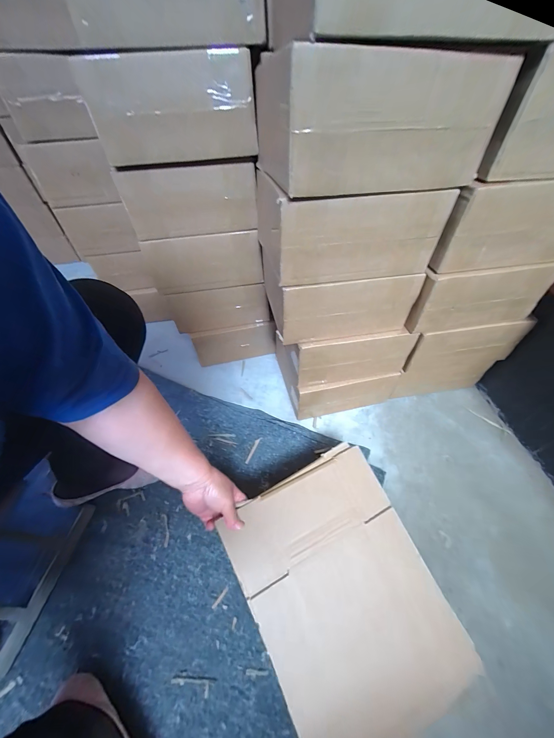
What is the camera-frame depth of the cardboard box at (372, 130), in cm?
37.4
